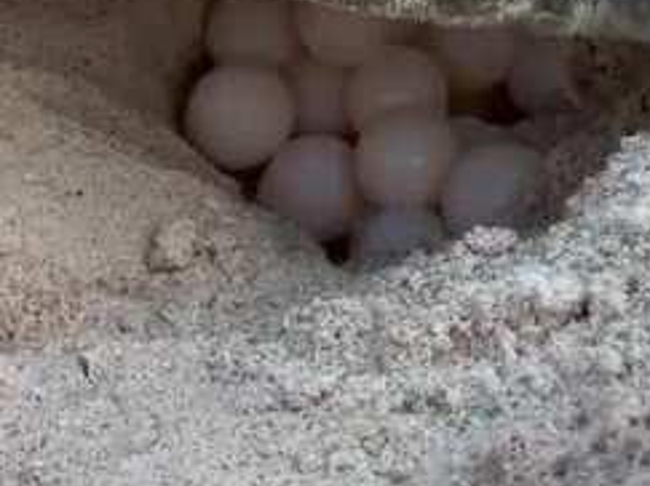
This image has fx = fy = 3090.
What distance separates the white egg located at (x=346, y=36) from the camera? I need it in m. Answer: 1.21 metres.
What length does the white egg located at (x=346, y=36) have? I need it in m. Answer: 0.04 metres.
